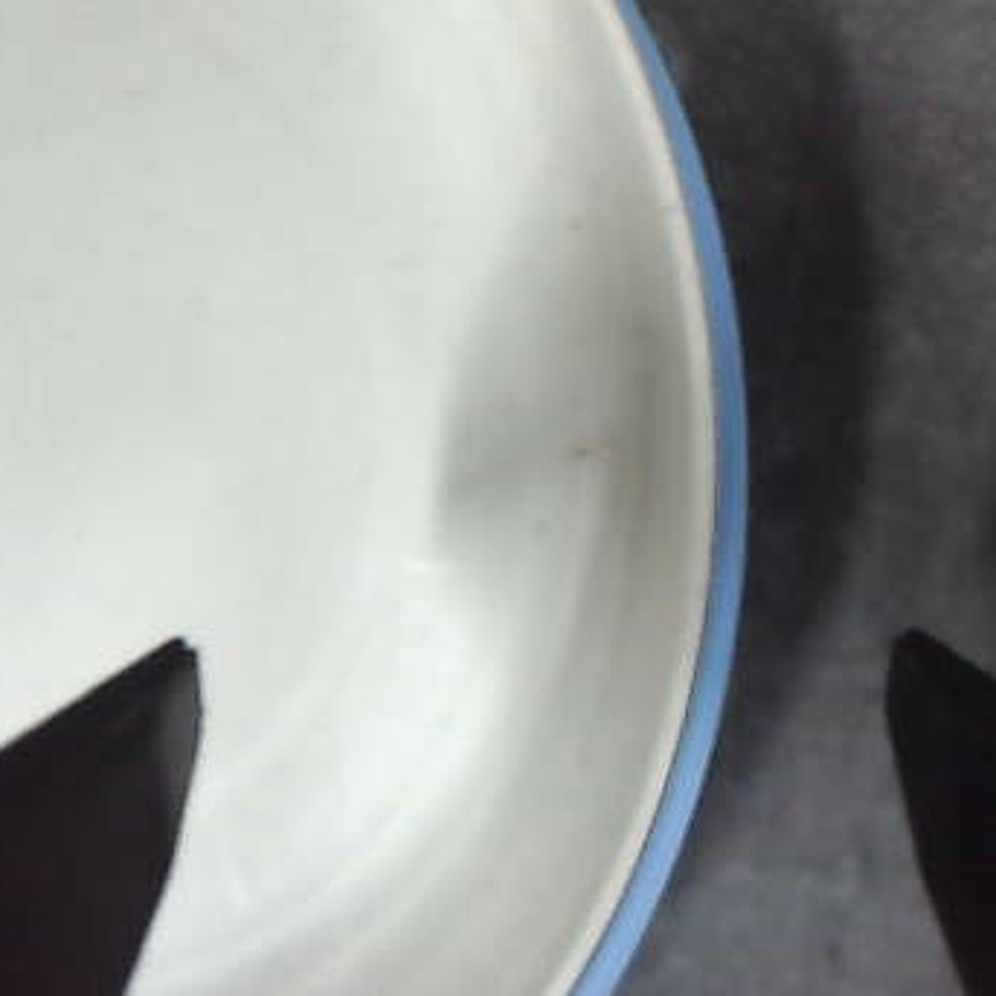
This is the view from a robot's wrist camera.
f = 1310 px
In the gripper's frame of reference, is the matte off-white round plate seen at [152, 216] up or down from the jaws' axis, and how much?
up 0.027 metres
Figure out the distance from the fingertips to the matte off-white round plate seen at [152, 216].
0.090 metres
